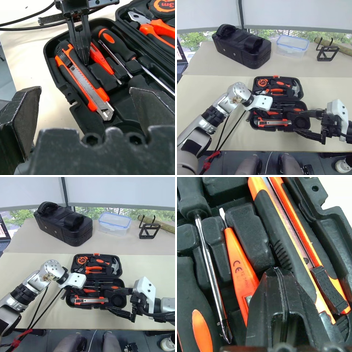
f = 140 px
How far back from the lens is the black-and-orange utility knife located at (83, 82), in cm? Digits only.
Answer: 20.9
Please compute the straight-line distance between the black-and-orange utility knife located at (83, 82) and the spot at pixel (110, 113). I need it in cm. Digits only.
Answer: 5.9
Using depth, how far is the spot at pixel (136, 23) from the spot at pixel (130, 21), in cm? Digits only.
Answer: 1.7
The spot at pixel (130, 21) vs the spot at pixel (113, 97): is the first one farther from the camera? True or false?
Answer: True
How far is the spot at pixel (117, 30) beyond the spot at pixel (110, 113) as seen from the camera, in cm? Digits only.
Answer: 7.3
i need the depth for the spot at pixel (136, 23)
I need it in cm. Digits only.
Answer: 26.0
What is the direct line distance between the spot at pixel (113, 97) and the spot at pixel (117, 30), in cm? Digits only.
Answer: 12.9
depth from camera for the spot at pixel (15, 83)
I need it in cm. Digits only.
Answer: 24.7
